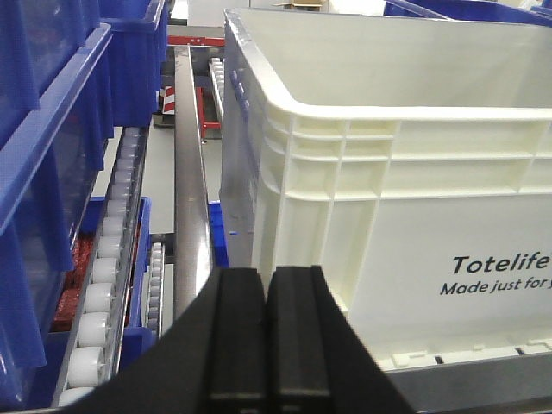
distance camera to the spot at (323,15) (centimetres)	44.0
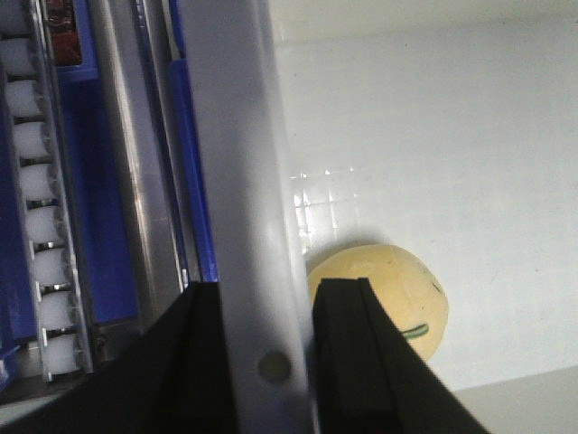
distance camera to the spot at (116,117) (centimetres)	35.0
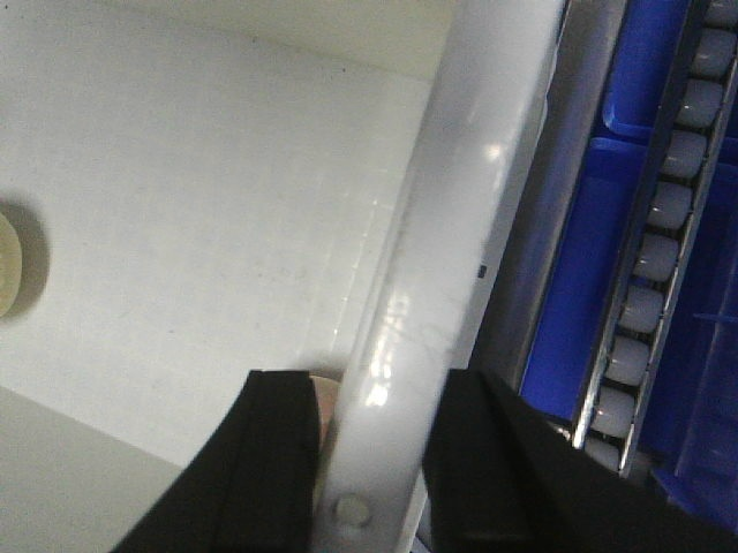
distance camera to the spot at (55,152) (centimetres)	38.6
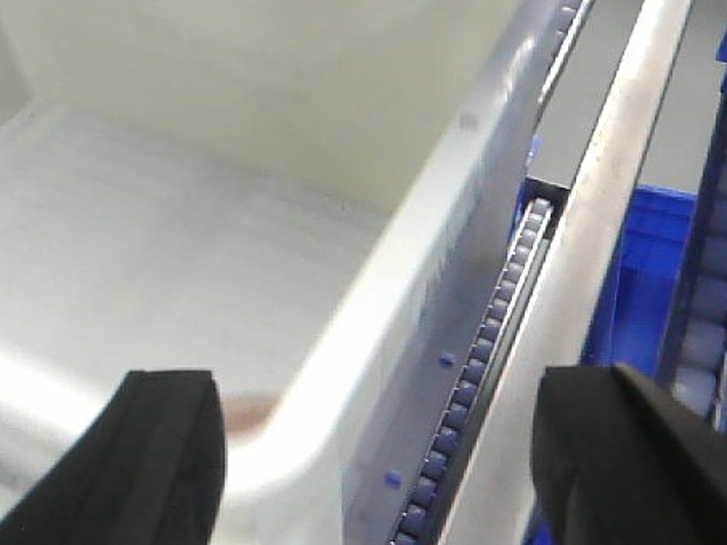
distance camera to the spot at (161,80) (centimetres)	51.5
